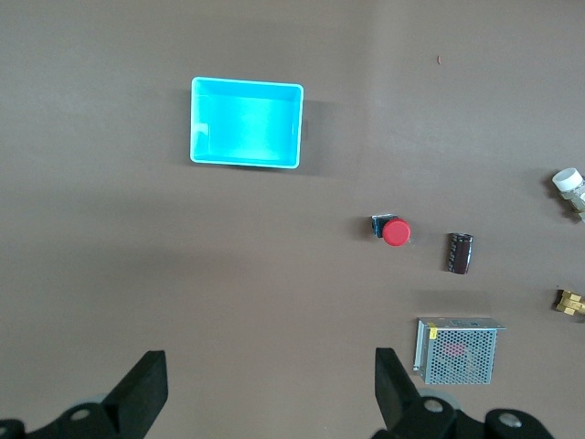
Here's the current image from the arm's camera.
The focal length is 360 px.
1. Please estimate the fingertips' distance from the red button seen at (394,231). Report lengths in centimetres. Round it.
36 cm.
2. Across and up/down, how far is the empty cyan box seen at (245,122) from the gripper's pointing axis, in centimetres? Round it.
Left by 6 cm, up by 18 cm.
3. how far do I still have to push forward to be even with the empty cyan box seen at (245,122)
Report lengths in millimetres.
382 mm.
